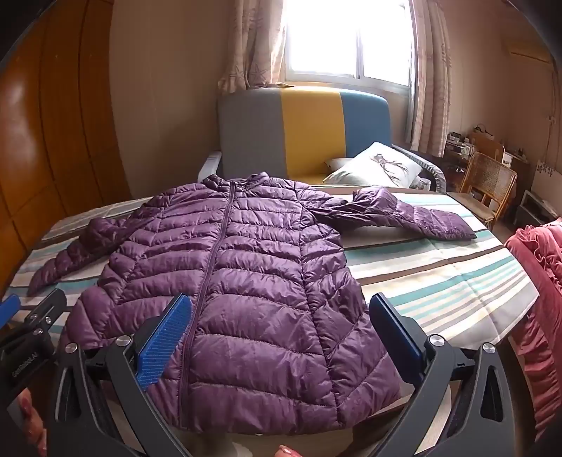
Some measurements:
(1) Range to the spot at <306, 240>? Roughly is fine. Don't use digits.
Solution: Fifteen inches.
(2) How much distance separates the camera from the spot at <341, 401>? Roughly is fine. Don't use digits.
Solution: Six inches.
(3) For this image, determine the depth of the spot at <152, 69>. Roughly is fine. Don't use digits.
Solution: Forty inches.
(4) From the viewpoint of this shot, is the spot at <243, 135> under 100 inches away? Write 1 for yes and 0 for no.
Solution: 1
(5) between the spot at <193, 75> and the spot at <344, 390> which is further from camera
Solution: The spot at <193, 75>.
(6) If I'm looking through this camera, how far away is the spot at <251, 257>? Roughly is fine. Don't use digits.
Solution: Thirteen inches.
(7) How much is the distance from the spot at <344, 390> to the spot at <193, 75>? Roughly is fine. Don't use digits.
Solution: Sixty-six inches.
